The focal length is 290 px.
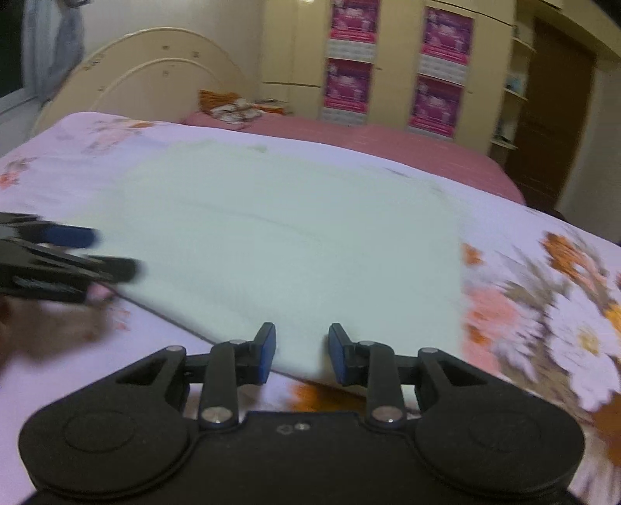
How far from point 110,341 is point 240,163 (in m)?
0.270

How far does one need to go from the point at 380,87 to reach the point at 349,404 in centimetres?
259.4

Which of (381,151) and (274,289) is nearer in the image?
(274,289)

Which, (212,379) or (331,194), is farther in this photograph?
(331,194)

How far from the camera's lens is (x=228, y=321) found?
170 mm

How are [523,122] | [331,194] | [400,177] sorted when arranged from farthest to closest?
1. [523,122]
2. [400,177]
3. [331,194]

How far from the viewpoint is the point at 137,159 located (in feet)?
1.198

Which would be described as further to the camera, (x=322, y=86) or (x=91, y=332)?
(x=322, y=86)

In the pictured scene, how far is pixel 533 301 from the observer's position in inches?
8.31

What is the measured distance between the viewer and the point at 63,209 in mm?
262

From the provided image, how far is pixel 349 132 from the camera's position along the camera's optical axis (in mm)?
1638

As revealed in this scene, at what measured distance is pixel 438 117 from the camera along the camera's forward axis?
80.87 inches

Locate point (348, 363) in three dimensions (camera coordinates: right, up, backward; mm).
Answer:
(16, -35, -98)

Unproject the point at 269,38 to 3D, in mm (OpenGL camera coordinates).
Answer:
(-307, 2101, -2070)

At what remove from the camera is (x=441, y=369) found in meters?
0.076

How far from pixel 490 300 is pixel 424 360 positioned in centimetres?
17.8

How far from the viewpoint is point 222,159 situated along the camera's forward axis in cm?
36.0

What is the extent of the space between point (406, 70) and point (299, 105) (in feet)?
3.436

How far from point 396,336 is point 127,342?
0.568 feet

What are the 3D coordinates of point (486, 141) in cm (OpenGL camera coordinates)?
(163.0, 108.2, -200.3)

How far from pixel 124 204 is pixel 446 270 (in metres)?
0.336

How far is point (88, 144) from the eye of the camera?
427 mm

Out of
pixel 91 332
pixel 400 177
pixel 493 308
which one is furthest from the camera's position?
pixel 400 177
